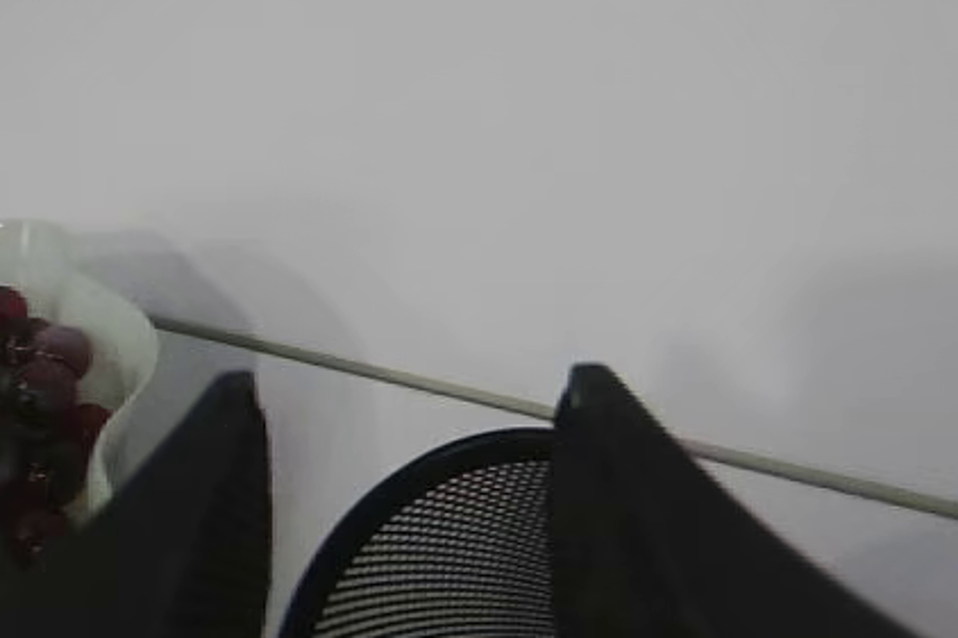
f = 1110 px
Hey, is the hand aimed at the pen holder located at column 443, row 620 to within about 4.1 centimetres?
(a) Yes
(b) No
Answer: b
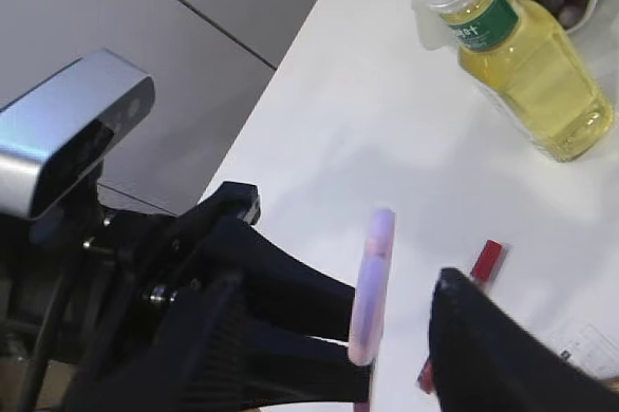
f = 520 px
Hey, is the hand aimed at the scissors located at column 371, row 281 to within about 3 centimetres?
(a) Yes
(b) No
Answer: a
